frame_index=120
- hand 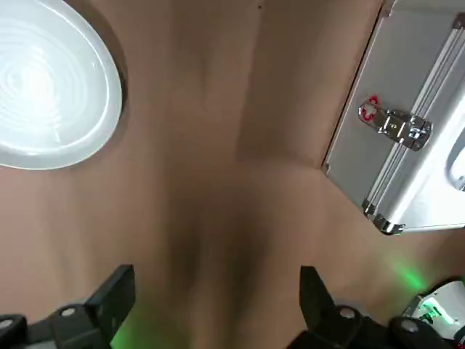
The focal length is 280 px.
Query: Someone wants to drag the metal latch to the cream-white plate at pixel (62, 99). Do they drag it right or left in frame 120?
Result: Left
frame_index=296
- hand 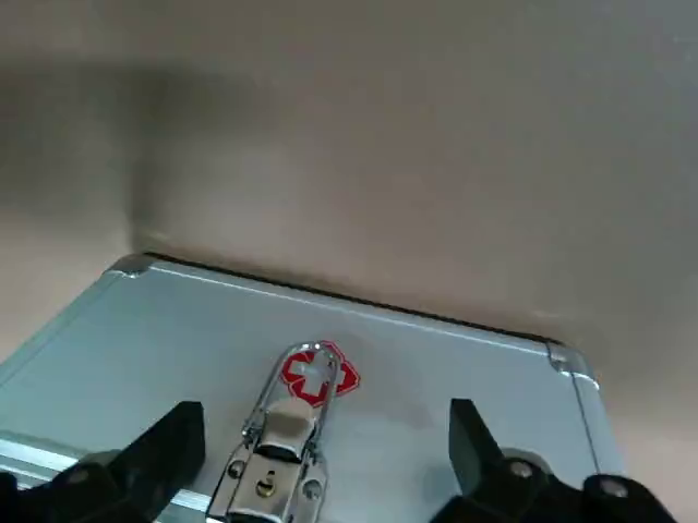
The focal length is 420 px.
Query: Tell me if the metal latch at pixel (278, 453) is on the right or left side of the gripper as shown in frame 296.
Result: Left
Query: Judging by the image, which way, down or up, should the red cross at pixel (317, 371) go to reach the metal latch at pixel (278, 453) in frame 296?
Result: Down
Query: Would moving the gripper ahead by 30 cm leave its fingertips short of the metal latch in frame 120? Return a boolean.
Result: False
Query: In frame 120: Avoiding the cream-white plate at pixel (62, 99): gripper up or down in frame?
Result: Down
